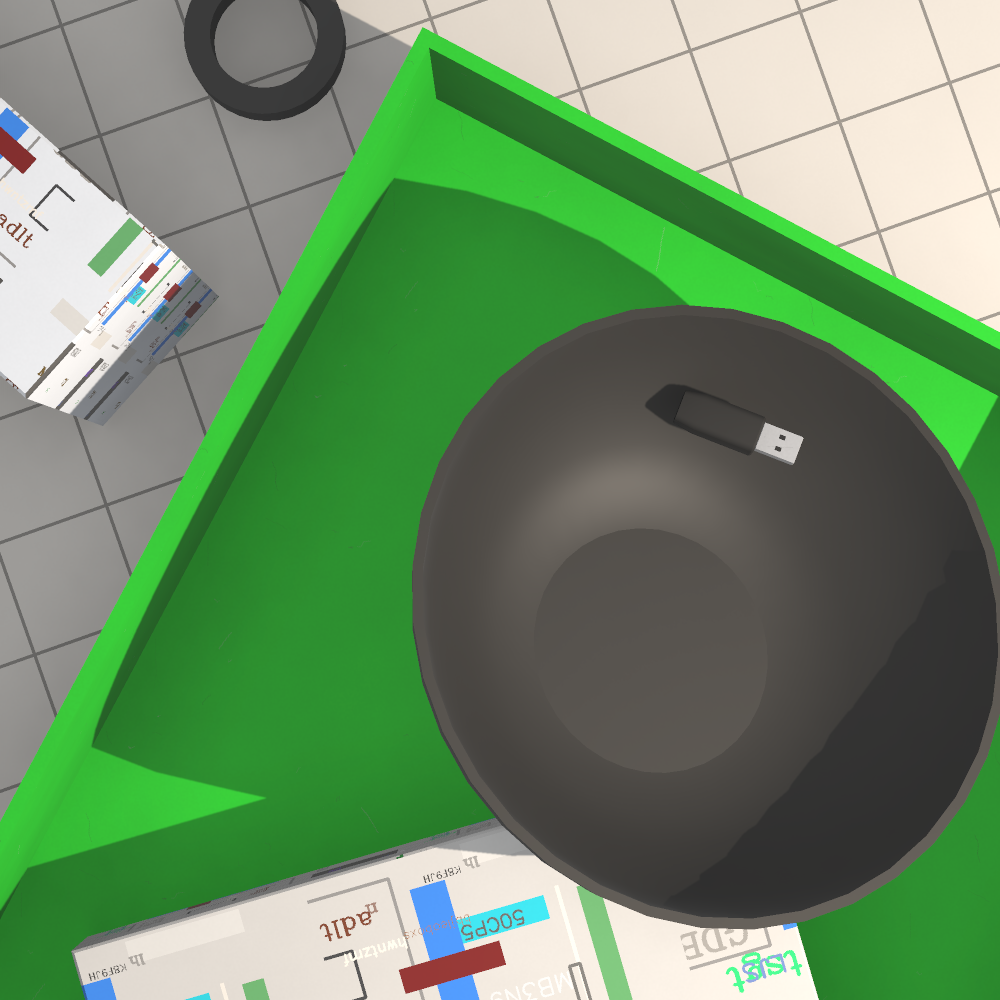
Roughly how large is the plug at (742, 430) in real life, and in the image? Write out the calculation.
Actual size ≈ 3.6 cm
Edge pixels: (679, 406), (797, 452)
Size in the image = √((797 - 679)² + (452 - 406)²) = 127 px
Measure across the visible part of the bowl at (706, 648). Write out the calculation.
Actual size ≈ 17.5 cm
Edge pixels: (706, 307), (706, 927)
Size in the image = 927 - 307 = 620 px
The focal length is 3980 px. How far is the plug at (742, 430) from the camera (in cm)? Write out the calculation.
Depth = focal length × actual size / size in the image = 3980 × 3.6 / 127 = 112.8 cm
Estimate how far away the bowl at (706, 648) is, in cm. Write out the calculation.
Depth = focal length × actual size / size in the image = 3980 × 17.5 / 620 = 112.3 cm
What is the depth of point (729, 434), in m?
1.130
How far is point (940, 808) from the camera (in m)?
1.105
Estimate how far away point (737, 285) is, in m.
1.195
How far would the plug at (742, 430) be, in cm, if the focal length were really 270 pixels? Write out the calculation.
Depth = focal length × actual size / size in the image = 270 × 3.6 / 127 = 7.7 cm
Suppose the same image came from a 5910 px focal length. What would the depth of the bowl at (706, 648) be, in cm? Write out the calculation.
Depth = focal length × actual size / size in the image = 5910 × 17.5 / 620 = 166.8 cm
